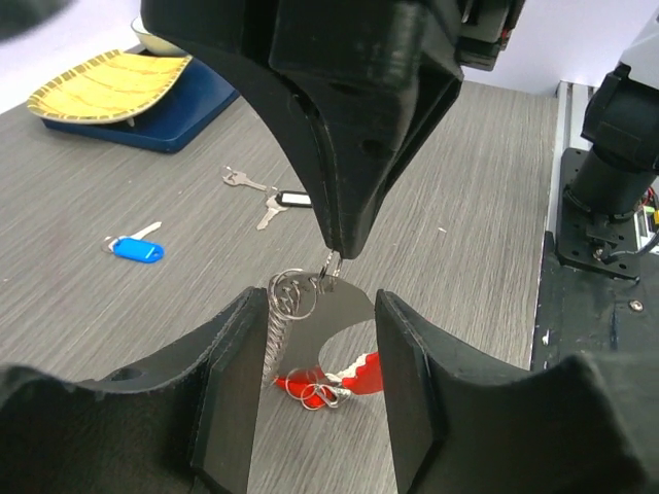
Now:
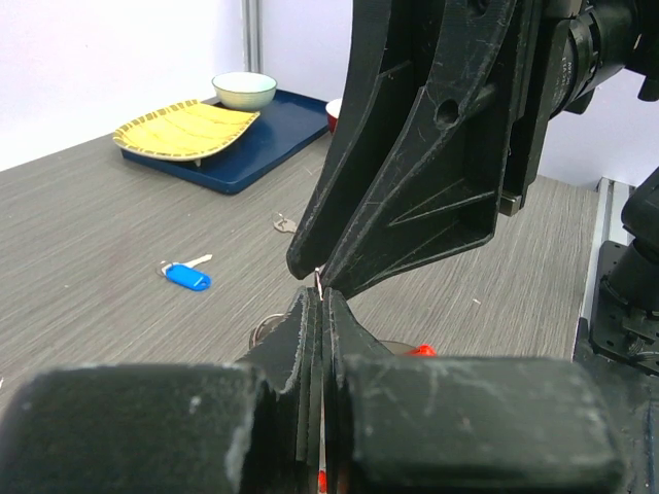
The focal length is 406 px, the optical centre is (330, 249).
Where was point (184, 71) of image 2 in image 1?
[98, 17]
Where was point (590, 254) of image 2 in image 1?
[552, 165]
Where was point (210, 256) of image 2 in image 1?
[159, 224]
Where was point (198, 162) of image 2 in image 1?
[131, 121]
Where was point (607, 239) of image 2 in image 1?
[568, 146]
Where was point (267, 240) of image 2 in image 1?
[218, 197]
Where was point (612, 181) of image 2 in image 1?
[570, 84]
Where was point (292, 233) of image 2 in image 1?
[244, 185]
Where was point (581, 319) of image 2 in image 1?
[546, 233]
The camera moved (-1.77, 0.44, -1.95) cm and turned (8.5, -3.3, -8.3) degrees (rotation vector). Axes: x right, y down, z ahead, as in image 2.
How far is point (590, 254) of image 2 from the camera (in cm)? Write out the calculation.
In image 1: (552, 165)
Lens distortion: small
With the camera's turn undone = (552, 165) rotated by (-8.5, 3.3, 8.3) degrees = (586, 259)
Parallax in y = 259 - 254 = 5 px, too small to triangulate
Depth ≈ 49.5 cm
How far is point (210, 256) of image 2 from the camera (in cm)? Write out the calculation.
In image 1: (159, 224)
Lens distortion: small
With the camera's turn undone = (159, 224) rotated by (-8.5, 3.3, 8.3) degrees = (187, 262)
Parallax in x = 187 - 210 = -23 px
Pixels from centre = 187 - 330 = -143 px
Depth = (focal length × move right - pixels from centre × move ahead) / parallax = (406 × (-1.77) - (-143) × (-1.95)) / (-23) = (-718.62 - 278.85) / (-23) = -997.47 / (-23) = 43.4 cm
